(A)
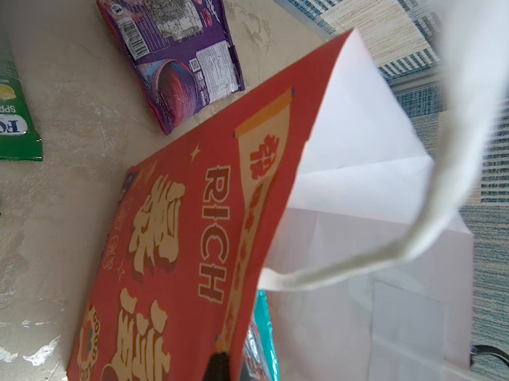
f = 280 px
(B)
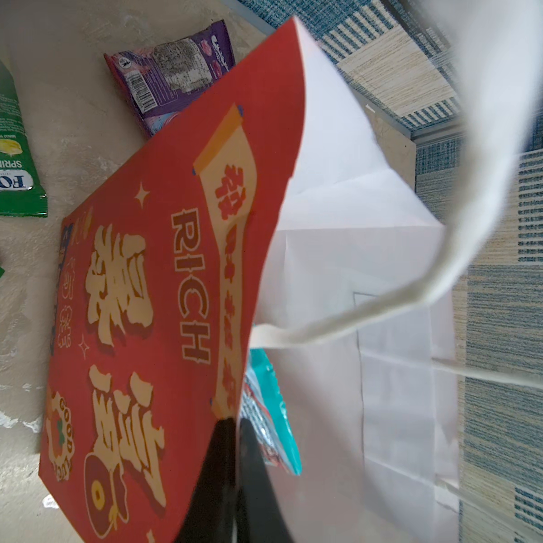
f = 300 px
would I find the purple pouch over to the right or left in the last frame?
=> Left.
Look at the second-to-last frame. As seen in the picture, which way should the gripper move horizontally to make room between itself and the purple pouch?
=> Right.
